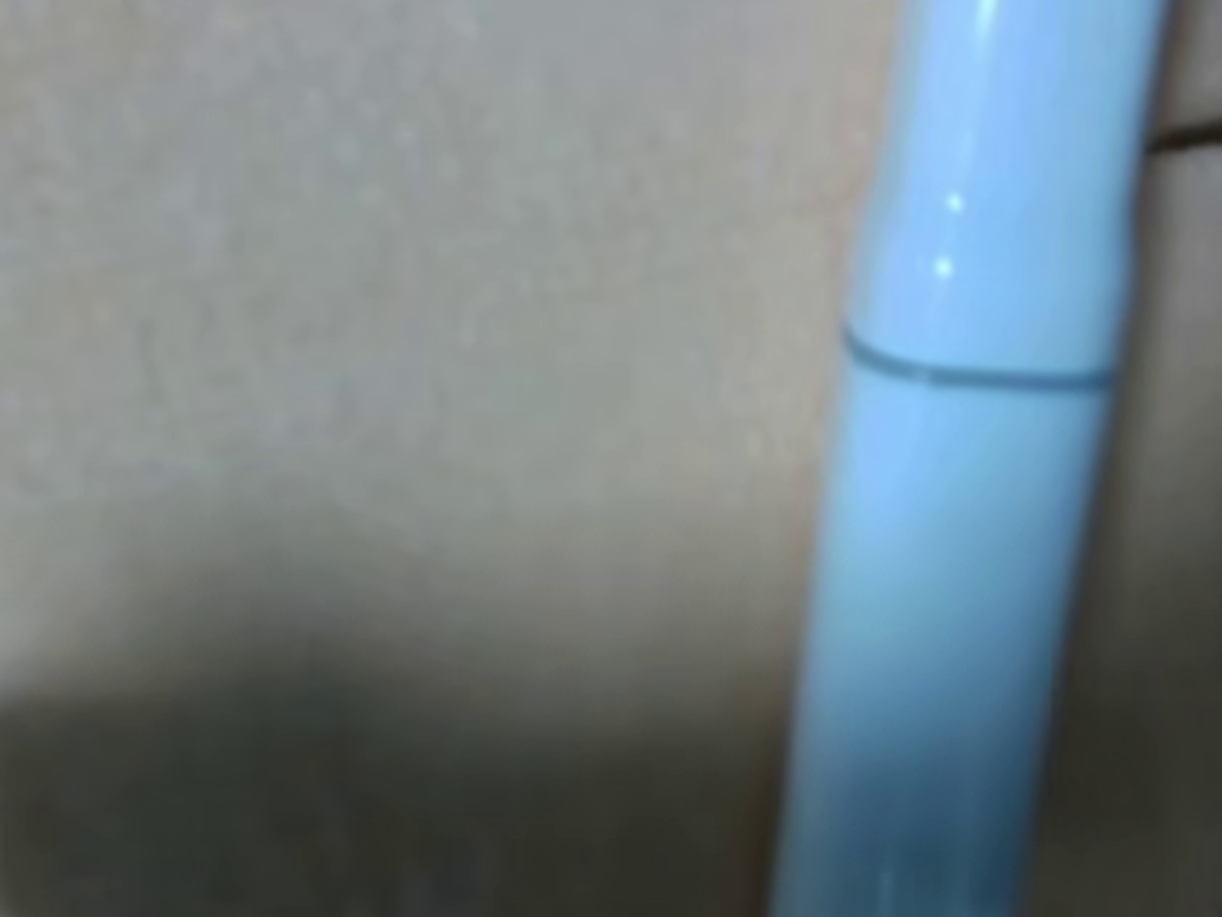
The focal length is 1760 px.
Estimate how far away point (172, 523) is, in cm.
12.9
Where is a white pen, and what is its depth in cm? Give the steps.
Position in the image: (994, 262)
Edges: (839, 430), (1094, 473)
Span in pixels = √((1094 − 839)² + (473 − 430)²) = 259 px
Actual span ≈ 1.6 cm
Depth = focal length × actual span / span in pixels = 1760 × 1.6 / 259 = 10.9 cm
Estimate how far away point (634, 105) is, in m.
0.116
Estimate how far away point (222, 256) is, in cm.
12.1
